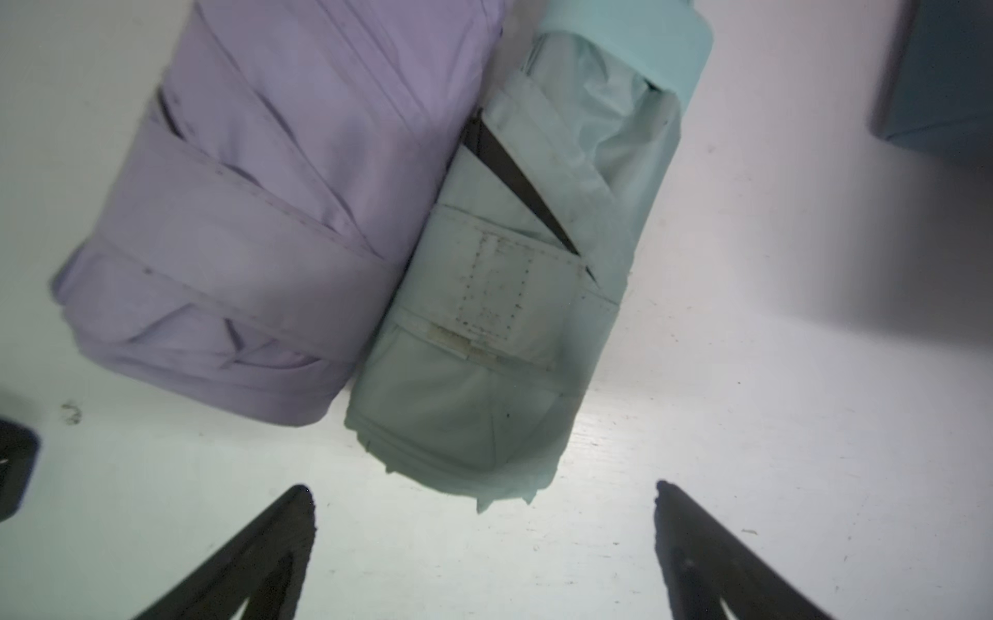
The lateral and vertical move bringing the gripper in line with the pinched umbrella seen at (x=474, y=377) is 0.005 m to the left and 0.025 m up.
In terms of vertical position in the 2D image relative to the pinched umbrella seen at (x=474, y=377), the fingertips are further down.
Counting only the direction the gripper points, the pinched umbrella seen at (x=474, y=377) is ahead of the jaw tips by 0.019 m.
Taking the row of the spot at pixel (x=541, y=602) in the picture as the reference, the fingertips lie above it.
